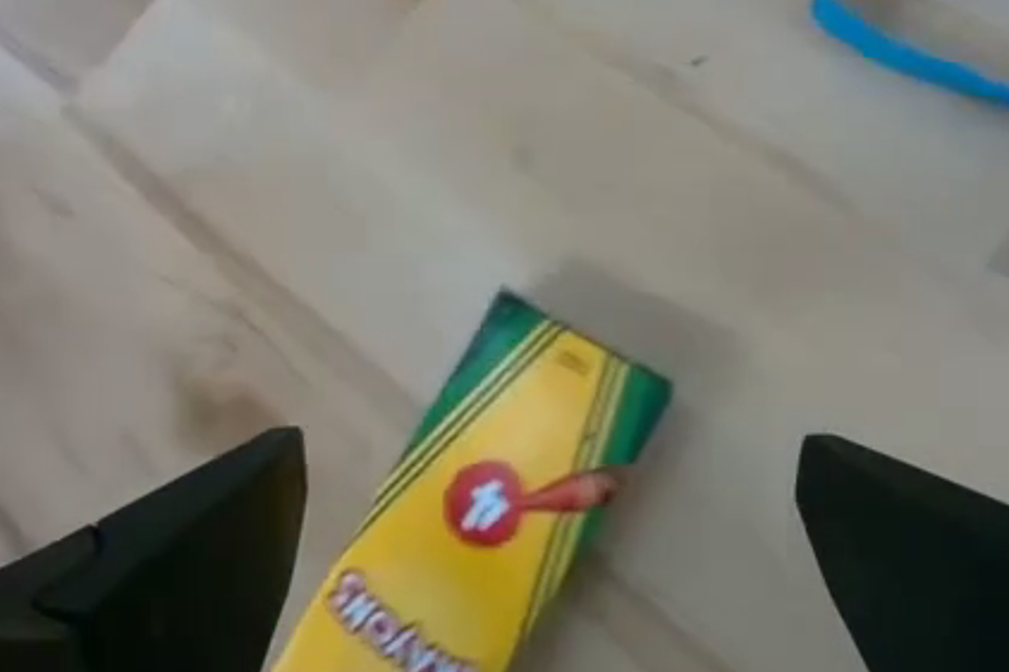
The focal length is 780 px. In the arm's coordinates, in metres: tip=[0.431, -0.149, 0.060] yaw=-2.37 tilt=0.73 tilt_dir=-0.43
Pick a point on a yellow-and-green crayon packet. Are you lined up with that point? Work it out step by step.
Yellow-and-green crayon packet: at (462, 539)
Spot straight below the gripper: (592, 502)
Error right in the image ≈ -0.023 m
Error up in the image ≈ -0.005 m
Image right, in the arm's axes = (cos(yaw), sin(yaw)) = (cos(-2.37), sin(-2.37)) = (-0.717, -0.697)
Image up, in the arm's axes = (-sin(yaw), cos(yaw)) = (0.697, -0.717)
Move = error right * image right + error up * image up = -0.023 * (-0.717, -0.697) + (-0.005) * (0.697, -0.717) = (0.013, 0.020) m
Goal = tip + move = (0.431, -0.149) + (0.013, 0.020) = (0.444, -0.129) m
Distance to move = sqrt(0.013^2 + 0.020^2) = 0.024 m
Lined up (within 0.02 m)? 0.024 >= 0.02, so no
